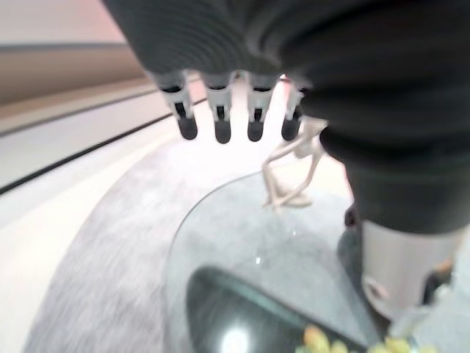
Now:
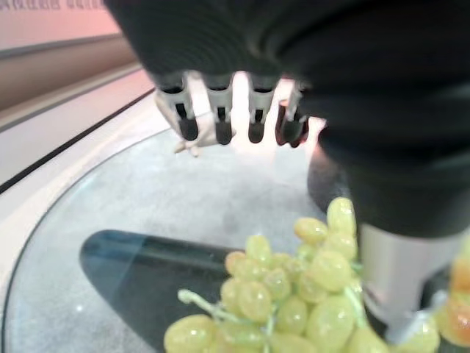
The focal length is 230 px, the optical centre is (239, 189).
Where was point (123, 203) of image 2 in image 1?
[235, 252]
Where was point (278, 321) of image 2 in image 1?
out of view
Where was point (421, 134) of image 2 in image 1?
on the gripper
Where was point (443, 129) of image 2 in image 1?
on the gripper
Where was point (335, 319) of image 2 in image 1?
out of view
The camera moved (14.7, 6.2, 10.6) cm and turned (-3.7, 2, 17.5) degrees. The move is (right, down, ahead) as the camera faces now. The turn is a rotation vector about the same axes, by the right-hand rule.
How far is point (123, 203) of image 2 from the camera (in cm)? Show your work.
In image 1: (235, 252)
Lens distortion: small
With the camera's turn undone = (235, 252) rotated by (3.7, -2, -17.5) degrees = (244, 236)
Disparity in x = 244 - 123 = 121 px
Pixels from centre = 244 - 239 = 5 px
Depth = (focal length * move right - pixels from centre * move ahead) / disparity = (230 * 14.7 - 5 * 10.6) / 121 = (3381 - 53) / 121 = 3328 / 121 = 27.5 cm
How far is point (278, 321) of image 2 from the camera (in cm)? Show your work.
In image 1: out of view, so can't triangulate
Estimated depth ≈ 13.0 cm
